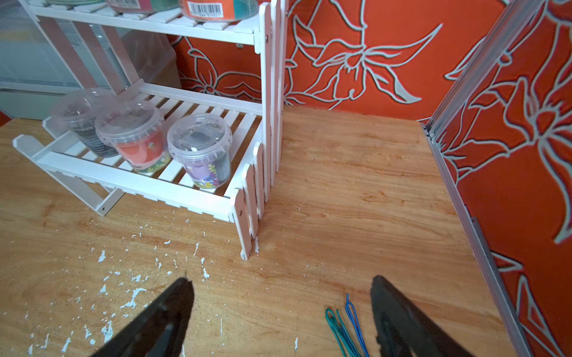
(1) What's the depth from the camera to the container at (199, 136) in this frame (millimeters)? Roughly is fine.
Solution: The depth is 234 mm.
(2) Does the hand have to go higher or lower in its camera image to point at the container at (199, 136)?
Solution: Up in the wrist-cam view.
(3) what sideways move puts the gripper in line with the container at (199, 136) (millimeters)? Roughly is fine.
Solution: 96 mm to the left, more or less.
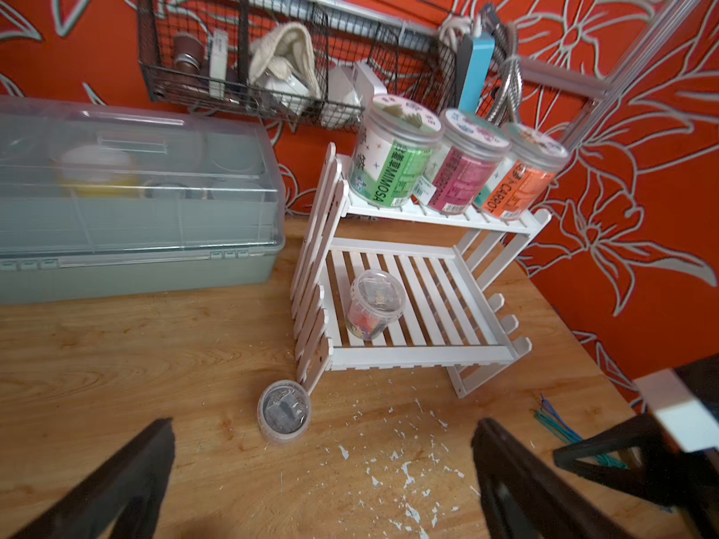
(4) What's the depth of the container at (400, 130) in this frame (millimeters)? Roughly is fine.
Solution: The depth is 285 mm.
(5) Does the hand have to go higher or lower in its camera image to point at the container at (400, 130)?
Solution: Up in the wrist-cam view.
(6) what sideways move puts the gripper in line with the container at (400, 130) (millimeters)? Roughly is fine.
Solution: 76 mm to the right, more or less.
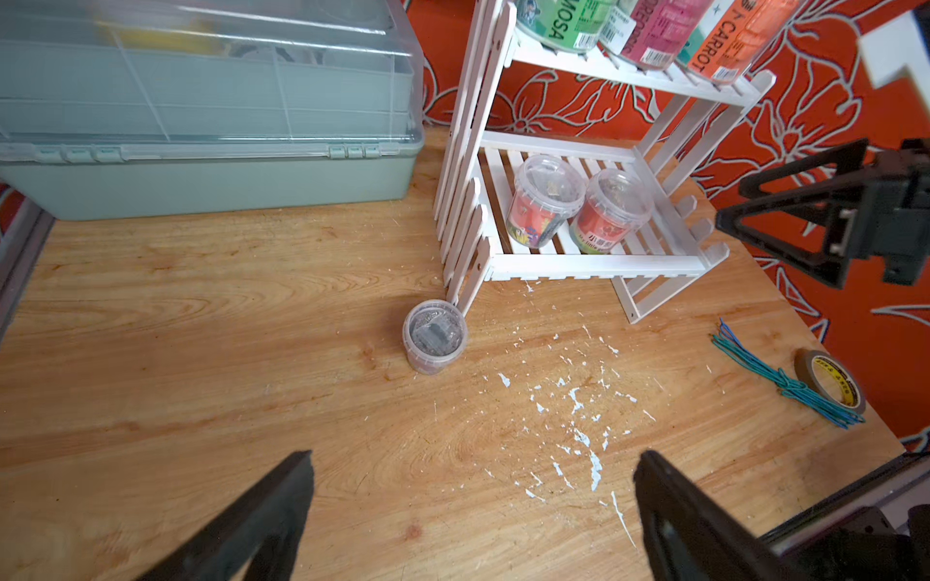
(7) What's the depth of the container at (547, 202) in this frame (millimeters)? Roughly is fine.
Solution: The depth is 295 mm.
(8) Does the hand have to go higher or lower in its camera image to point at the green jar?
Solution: Up in the wrist-cam view.
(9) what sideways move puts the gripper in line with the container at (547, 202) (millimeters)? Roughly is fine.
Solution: 70 mm to the right, more or less.
